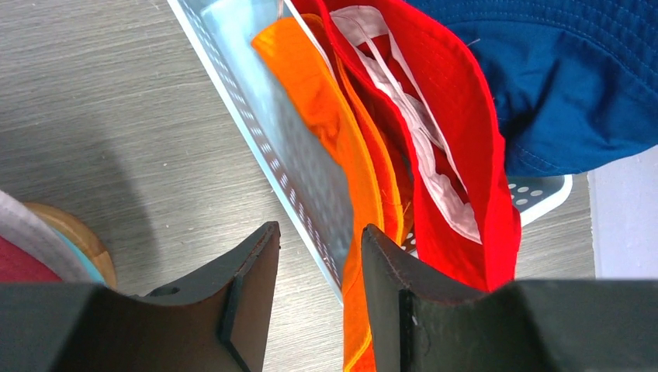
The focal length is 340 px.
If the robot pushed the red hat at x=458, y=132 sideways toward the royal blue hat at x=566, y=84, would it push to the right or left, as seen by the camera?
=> right
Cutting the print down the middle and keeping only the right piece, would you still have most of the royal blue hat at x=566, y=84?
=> yes
